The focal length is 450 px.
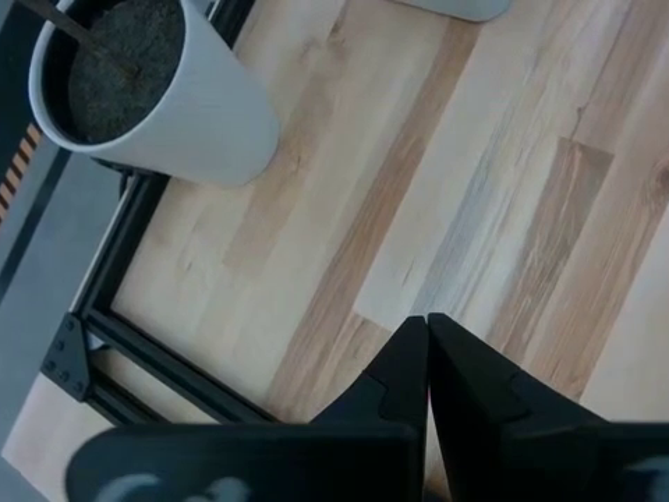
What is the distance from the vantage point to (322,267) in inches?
14.72

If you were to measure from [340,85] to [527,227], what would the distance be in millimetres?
201

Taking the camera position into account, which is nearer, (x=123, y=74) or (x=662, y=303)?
(x=662, y=303)

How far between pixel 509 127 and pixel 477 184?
50 millimetres

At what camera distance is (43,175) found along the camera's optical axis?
1.929m

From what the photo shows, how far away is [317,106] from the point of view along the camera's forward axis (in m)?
0.401

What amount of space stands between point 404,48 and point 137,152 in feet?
0.742

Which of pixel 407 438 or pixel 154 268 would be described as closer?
pixel 407 438

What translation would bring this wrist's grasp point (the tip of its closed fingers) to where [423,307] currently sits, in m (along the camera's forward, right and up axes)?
(0.227, 0.045, -0.022)

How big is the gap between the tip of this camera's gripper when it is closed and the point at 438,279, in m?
0.233

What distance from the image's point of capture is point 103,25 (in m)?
0.336

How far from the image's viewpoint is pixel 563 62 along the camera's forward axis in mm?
322

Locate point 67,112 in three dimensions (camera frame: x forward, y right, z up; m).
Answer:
(0.335, -0.185, 0.097)

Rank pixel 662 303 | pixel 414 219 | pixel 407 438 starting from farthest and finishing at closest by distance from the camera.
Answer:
pixel 414 219 → pixel 662 303 → pixel 407 438

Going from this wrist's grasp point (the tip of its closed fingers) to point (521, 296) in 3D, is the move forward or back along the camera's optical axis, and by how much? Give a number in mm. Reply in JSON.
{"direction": "forward", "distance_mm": 200}

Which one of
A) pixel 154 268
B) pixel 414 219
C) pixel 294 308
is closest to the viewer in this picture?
pixel 414 219

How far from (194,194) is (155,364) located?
0.512 feet

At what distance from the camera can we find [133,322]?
442mm

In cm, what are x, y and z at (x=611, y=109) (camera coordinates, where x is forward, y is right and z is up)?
(30.3, 19.8, 10.1)

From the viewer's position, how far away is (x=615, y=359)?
0.278m

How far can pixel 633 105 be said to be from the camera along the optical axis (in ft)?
0.977

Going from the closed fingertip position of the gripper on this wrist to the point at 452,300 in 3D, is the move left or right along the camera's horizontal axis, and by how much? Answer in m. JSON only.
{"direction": "right", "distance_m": 0.066}

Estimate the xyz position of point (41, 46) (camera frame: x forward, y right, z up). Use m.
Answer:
(0.330, -0.199, 0.140)

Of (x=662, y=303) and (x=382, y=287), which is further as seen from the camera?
(x=382, y=287)

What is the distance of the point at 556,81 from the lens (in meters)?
0.322

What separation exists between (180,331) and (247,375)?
8.0 centimetres

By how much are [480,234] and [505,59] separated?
141 millimetres
